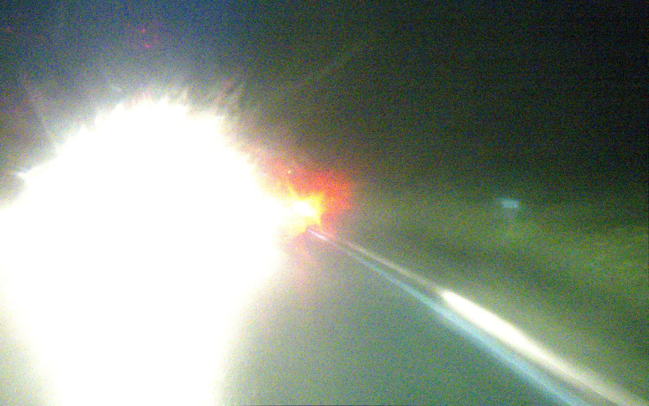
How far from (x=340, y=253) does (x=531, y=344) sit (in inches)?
508

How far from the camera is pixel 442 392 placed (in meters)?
8.50

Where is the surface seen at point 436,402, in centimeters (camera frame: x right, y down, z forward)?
(78, 139, 797)

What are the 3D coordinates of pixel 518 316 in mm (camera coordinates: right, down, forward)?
(2046, 1219, 12062)

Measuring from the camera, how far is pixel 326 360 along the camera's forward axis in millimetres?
9623

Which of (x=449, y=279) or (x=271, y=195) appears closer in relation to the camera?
(x=449, y=279)

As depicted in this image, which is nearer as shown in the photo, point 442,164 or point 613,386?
point 613,386

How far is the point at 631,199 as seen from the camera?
2264cm

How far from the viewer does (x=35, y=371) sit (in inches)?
359

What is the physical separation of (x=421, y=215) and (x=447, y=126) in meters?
9.38

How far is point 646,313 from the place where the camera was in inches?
466

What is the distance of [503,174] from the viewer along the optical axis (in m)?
33.6

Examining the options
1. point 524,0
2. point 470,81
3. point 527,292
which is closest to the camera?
point 527,292

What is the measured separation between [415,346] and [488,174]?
77.6 ft

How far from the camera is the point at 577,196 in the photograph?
25908 mm

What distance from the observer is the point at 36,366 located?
9.31 meters

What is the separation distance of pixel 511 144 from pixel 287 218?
1242 cm

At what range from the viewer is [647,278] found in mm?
13017

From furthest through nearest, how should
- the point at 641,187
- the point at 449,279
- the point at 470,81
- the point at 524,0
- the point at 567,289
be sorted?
the point at 470,81 > the point at 524,0 > the point at 641,187 > the point at 449,279 > the point at 567,289

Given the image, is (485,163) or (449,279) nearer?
(449,279)

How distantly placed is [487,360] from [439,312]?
4.00 metres

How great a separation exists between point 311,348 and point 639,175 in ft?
46.2

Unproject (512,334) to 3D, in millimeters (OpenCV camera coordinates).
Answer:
(1897, 1340, 11572)
